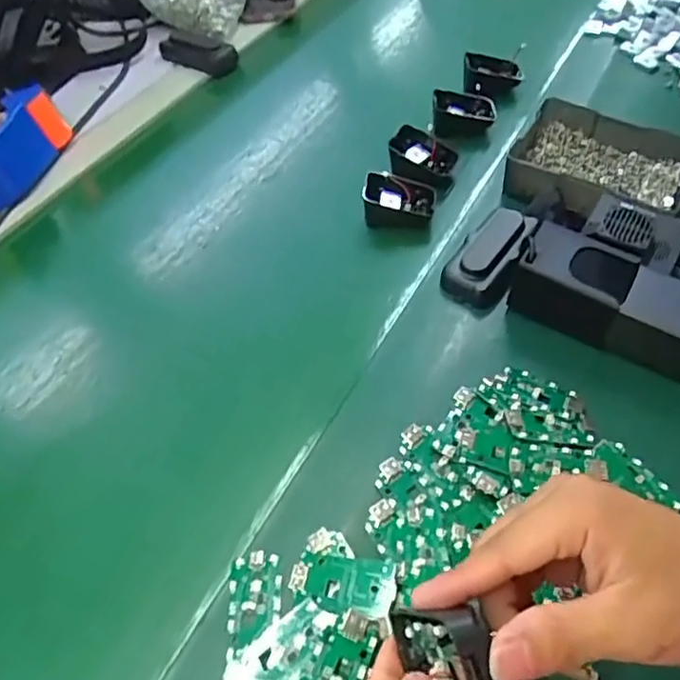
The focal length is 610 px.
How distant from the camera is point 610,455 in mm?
420

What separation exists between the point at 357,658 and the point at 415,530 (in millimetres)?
77

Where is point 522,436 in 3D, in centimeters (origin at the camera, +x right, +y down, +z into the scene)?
(12.5, 6.6, 41.8)

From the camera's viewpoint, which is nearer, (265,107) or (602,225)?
(602,225)

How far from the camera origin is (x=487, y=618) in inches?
10.50

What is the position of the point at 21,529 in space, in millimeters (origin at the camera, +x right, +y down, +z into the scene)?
(-324, 191, 689)

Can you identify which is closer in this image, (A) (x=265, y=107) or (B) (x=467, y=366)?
(B) (x=467, y=366)

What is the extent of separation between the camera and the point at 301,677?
0.354 m

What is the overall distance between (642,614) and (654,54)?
0.712 metres

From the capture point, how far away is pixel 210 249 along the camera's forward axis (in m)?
0.605

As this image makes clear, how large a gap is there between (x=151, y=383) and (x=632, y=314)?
0.492m

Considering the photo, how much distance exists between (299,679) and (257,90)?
0.702 meters

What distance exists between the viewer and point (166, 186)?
0.818 metres

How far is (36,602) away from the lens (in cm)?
66.3

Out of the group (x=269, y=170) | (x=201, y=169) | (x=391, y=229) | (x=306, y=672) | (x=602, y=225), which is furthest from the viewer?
(x=201, y=169)

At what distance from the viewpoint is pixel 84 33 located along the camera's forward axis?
2.855ft

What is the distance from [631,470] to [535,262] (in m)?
0.162

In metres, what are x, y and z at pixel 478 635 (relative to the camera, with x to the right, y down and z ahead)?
(0.054, 0.113, 0.243)

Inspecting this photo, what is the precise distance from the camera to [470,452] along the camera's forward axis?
421mm

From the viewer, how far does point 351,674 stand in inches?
13.90

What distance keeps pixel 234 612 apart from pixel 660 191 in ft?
1.652

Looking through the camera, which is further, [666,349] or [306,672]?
[666,349]

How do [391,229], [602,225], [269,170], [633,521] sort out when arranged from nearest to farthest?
[633,521], [602,225], [391,229], [269,170]
